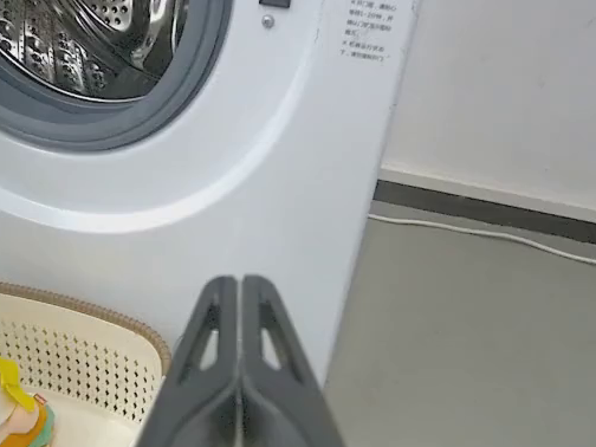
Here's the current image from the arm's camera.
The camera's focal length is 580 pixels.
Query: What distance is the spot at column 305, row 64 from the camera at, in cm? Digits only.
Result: 43.4
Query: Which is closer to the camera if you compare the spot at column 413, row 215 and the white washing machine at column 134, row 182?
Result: white washing machine at column 134, row 182
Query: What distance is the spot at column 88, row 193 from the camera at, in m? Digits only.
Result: 0.553
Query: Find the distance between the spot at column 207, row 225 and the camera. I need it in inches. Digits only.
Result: 20.5
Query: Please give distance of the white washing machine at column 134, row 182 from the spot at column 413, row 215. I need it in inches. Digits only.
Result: 25.8
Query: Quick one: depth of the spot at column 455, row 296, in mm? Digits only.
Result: 927
